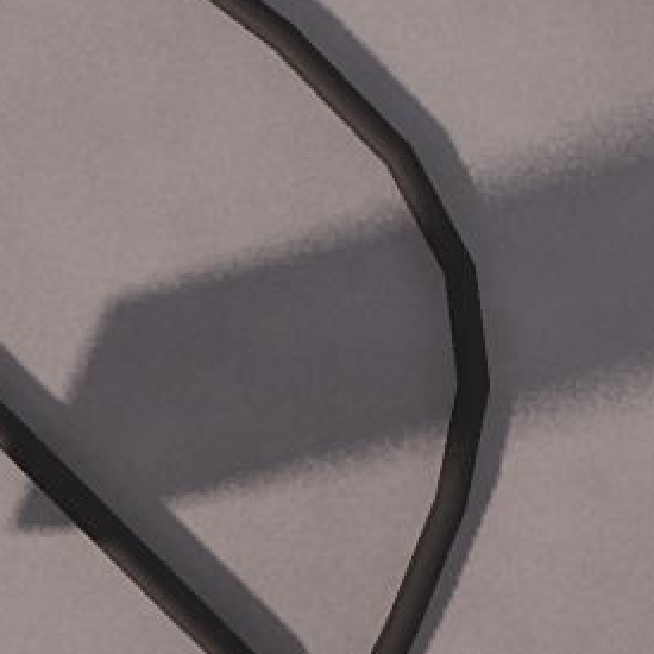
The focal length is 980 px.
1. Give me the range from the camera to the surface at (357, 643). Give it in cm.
Looks like 12.2 centimetres.
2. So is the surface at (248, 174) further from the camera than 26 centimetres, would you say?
no
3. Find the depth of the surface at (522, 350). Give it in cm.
Around 11.8 centimetres.
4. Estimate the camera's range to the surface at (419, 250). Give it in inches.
It's 4.6 inches away.
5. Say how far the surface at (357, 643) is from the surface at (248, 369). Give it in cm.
Around 3.5 centimetres, point to point.
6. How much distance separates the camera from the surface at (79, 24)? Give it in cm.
11.8 centimetres.
